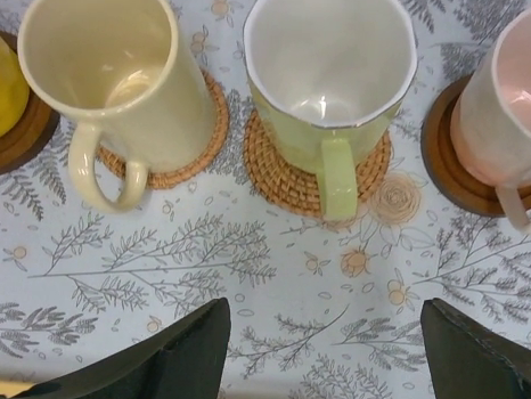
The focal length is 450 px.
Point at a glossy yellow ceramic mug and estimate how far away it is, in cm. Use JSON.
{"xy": [104, 56], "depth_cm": 27.8}
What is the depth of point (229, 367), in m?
0.30
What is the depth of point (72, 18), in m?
0.24
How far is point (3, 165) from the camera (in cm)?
30.3
